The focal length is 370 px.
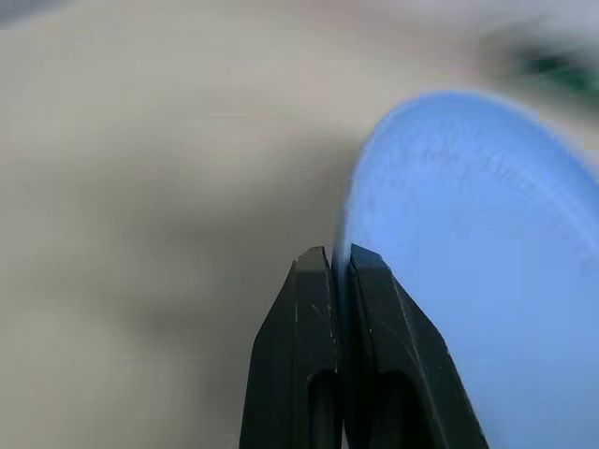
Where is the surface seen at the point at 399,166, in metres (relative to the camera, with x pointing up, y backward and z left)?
(0.024, -0.145, -0.039)

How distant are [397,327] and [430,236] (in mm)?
84

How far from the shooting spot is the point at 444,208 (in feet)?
0.501

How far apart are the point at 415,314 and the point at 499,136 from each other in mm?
143

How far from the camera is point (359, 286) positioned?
0.243 ft

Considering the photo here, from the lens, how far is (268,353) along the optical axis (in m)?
0.064

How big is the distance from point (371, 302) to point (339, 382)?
1.6 centimetres

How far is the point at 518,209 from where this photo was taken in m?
0.180

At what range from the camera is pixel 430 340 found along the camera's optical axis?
6.6cm

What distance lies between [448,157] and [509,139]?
43 mm

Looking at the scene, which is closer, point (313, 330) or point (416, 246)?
point (313, 330)

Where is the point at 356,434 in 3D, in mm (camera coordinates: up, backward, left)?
(-40, -70, -11)

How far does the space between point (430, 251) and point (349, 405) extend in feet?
0.268

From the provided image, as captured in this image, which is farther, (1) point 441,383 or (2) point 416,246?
(2) point 416,246

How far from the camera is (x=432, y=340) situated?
0.066 meters

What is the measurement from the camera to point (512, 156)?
0.181m

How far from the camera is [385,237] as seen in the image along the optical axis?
0.127 meters

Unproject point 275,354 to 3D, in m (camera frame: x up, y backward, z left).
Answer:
(-0.022, -0.064, 0.004)

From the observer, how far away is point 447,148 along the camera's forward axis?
16.2cm

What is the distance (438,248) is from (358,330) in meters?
0.085
